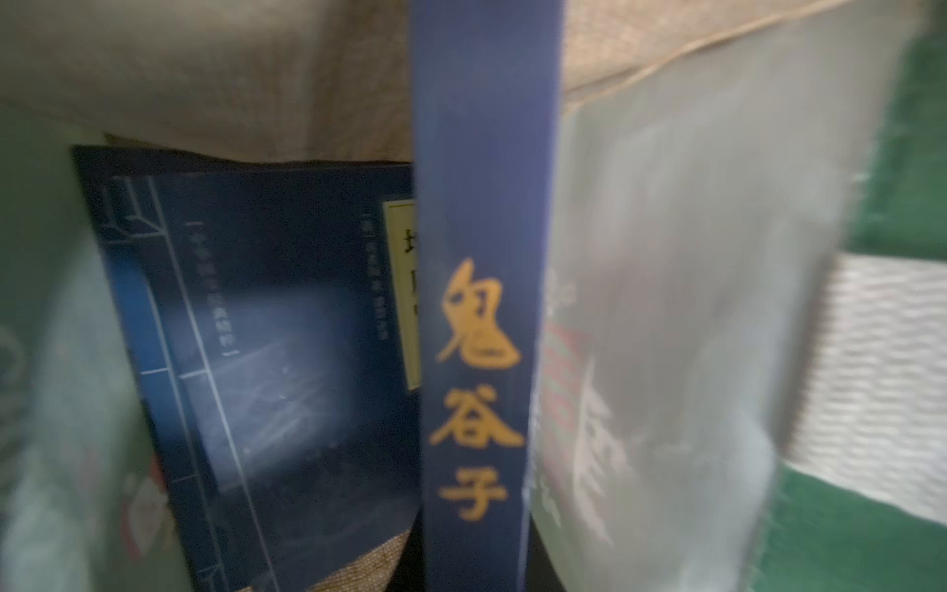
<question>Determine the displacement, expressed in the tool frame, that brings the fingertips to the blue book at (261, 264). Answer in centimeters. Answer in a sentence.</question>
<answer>Go 8.7 centimeters left, 3.7 centimeters up and 6.5 centimeters forward.</answer>
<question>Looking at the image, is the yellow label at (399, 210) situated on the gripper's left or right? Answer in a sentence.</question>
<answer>For the yellow label at (399, 210), it's left.</answer>
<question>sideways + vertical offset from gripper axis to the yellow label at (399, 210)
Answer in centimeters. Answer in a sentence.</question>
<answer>Move 3.4 centimeters left and 5.1 centimeters up.</answer>
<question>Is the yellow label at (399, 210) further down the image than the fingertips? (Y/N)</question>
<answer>N.</answer>
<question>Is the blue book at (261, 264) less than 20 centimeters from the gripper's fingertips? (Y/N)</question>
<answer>Y</answer>
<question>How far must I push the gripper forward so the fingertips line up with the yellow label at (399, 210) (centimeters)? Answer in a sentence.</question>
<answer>That'd be 9.2 centimeters.</answer>
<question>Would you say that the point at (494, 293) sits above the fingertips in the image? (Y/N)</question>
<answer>Y.</answer>
